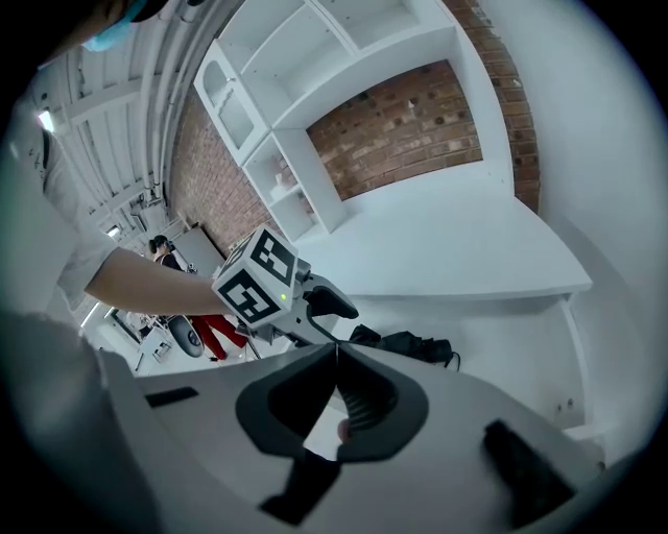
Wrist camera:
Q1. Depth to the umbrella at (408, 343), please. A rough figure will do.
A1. From where the picture was taken, the umbrella at (408, 343) is about 24 centimeters away.

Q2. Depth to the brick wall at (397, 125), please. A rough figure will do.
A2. From where the picture was taken, the brick wall at (397, 125) is about 56 centimeters away.

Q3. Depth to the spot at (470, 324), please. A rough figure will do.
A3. From where the picture was taken, the spot at (470, 324) is about 25 centimeters away.

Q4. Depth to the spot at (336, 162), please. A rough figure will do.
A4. From where the picture was taken, the spot at (336, 162) is about 79 centimeters away.

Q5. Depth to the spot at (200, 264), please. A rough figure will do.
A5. From where the picture was taken, the spot at (200, 264) is about 198 centimeters away.

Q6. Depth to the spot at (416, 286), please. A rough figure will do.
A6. From where the picture was taken, the spot at (416, 286) is about 26 centimeters away.

